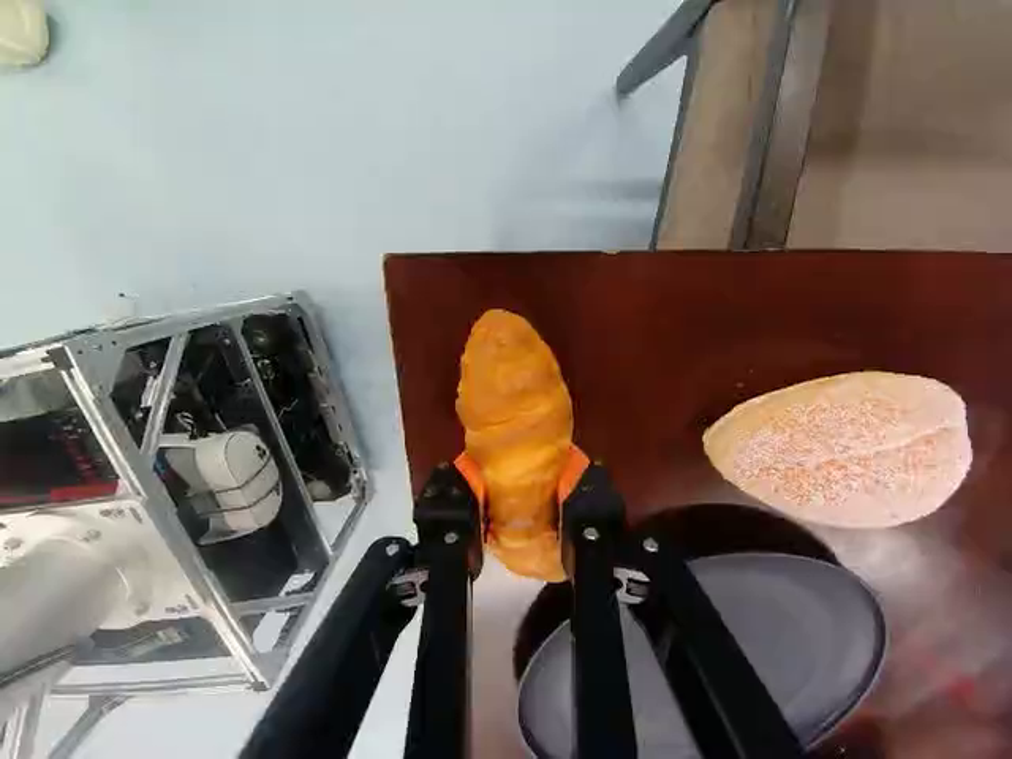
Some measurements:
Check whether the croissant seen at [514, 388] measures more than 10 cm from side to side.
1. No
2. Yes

1.

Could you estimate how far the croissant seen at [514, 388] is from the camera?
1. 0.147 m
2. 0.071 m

1.

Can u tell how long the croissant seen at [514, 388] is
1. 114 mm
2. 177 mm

1.

